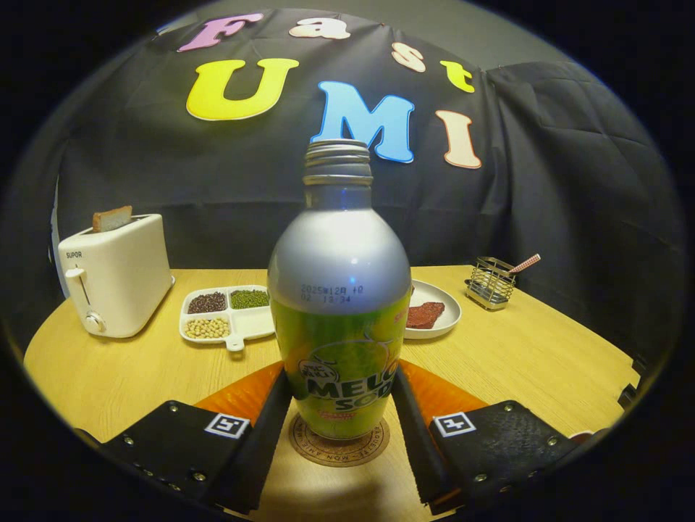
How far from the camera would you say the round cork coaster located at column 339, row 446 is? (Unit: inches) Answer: 5.1 in
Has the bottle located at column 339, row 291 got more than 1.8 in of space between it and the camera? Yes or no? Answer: yes
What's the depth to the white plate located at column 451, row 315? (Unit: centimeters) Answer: 35.6 cm
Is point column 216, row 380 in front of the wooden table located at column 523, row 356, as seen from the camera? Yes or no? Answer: yes
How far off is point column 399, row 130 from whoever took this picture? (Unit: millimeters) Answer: 627 mm
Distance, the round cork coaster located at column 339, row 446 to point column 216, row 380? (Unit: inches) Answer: 5.8 in
